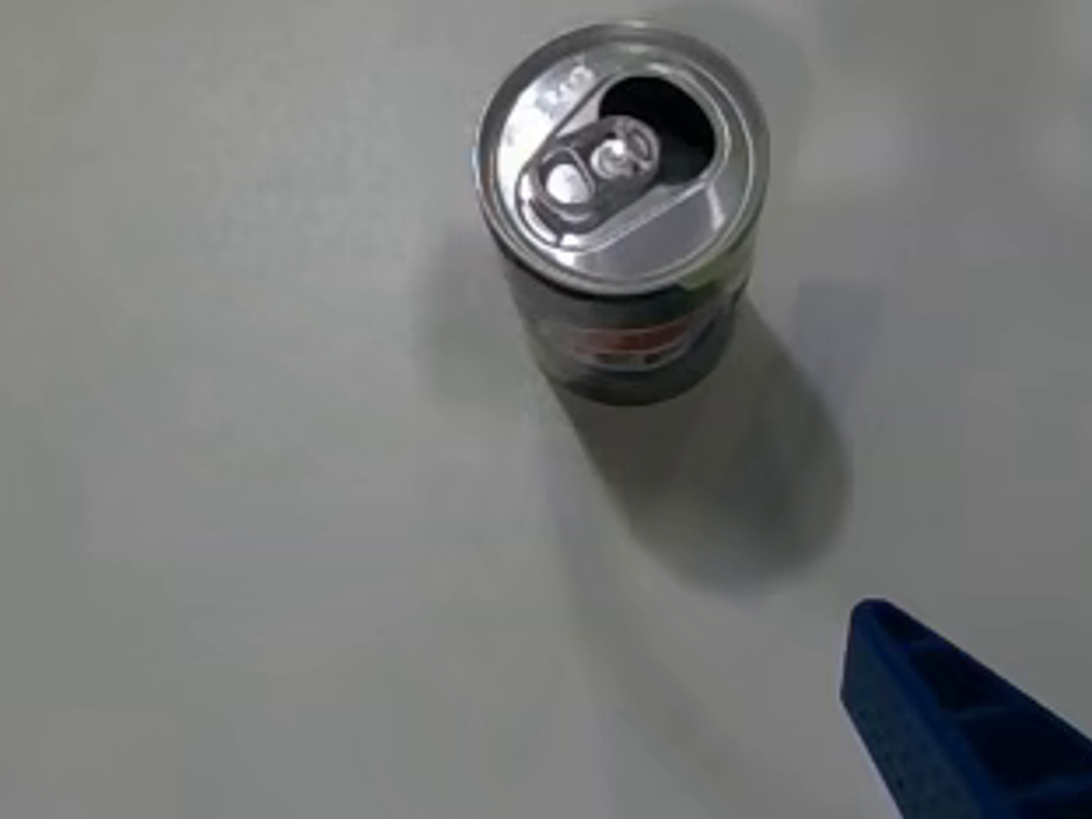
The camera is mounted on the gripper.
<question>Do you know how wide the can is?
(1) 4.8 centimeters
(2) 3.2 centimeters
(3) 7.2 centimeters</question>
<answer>1</answer>
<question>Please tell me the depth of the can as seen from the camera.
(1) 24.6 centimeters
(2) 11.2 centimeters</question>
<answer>1</answer>
